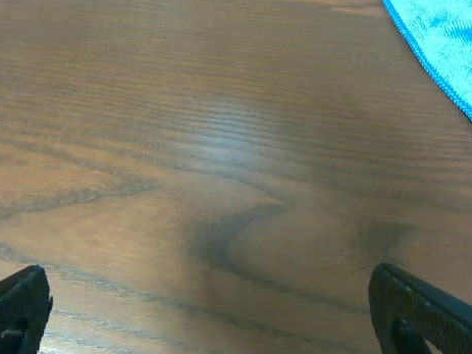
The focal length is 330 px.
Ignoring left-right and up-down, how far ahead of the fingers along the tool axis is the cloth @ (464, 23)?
The cloth @ (464, 23) is 0.213 meters ahead.
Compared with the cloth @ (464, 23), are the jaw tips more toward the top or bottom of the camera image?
The jaw tips are closer to the bottom edge than the cloth @ (464, 23).
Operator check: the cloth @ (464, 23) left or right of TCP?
Hmm, right.
